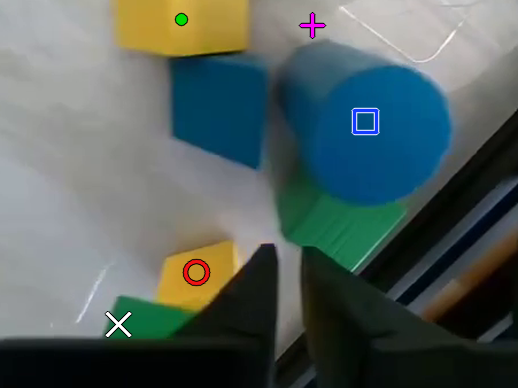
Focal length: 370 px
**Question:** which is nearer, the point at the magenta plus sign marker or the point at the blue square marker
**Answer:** point at the blue square marker

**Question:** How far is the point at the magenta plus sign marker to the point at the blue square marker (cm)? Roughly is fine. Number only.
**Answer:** 6

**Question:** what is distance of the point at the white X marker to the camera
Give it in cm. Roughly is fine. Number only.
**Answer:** 11

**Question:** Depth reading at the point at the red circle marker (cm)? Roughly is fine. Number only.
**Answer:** 14

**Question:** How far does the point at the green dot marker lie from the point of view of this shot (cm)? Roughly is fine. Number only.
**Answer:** 10

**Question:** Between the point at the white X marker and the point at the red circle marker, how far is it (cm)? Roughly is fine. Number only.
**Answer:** 4

